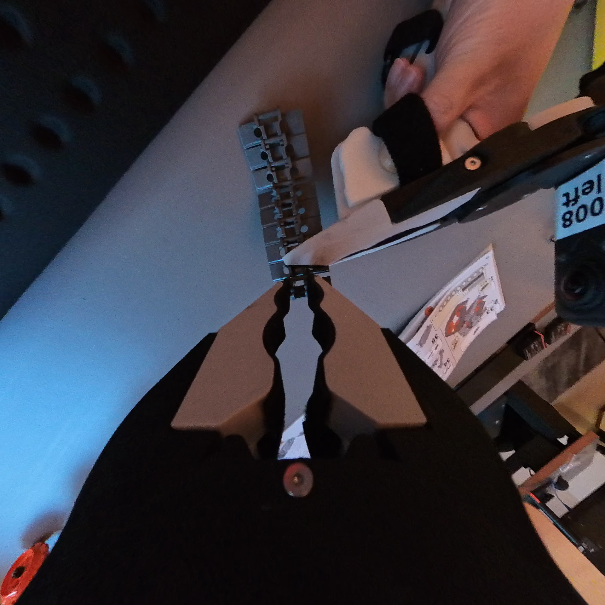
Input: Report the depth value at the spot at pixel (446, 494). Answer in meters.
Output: It's about 0.048 meters away.
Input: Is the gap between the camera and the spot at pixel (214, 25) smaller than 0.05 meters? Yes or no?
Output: No
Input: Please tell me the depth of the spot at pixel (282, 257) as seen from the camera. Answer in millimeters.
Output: Around 159 millimeters.
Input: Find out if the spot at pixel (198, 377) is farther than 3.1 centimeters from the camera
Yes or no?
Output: Yes
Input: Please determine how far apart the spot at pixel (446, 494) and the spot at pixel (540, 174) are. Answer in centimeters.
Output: Close to 13.5 centimeters.
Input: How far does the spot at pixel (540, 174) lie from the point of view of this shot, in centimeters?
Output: Approximately 11.0 centimeters.
